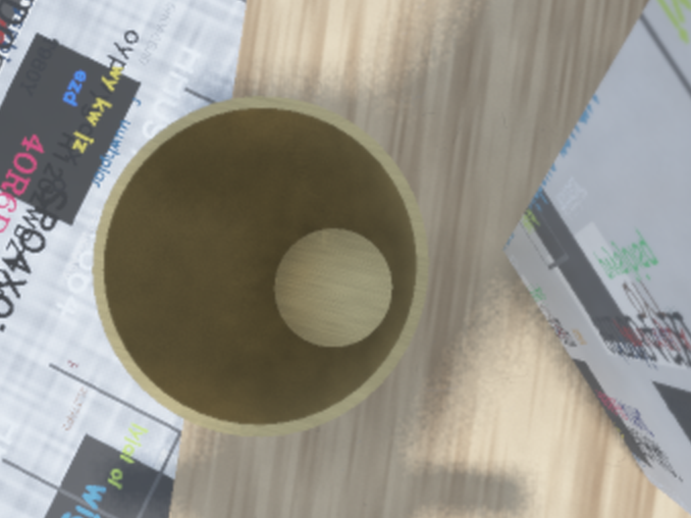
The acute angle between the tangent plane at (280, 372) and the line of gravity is 9°.
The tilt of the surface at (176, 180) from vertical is 6°.
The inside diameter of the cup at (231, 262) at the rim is 7.2 centimetres.
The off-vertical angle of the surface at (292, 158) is 8°.
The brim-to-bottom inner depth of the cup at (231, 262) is 10.2 centimetres.
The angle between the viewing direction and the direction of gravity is 10°.
